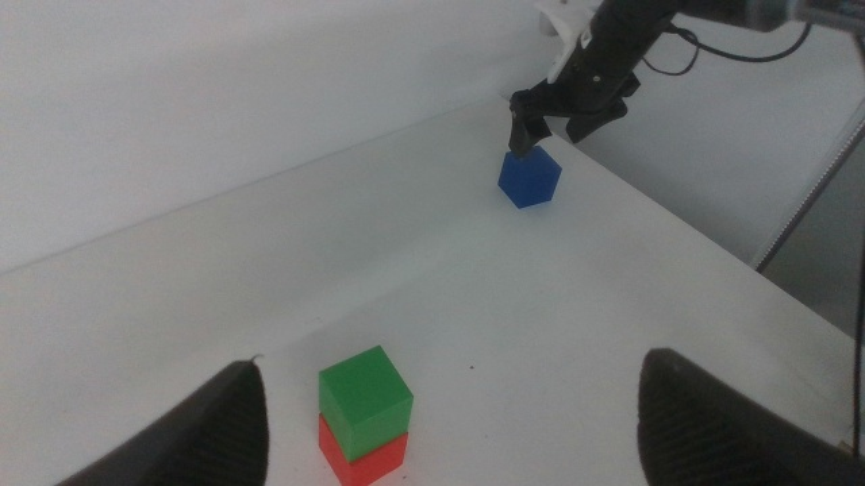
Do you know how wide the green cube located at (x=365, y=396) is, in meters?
0.060 m
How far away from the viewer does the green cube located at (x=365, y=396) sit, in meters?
0.422 m
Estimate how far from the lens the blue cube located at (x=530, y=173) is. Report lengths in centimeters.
71.8 cm
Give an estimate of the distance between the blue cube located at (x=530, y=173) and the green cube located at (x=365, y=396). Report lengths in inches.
15.2 in
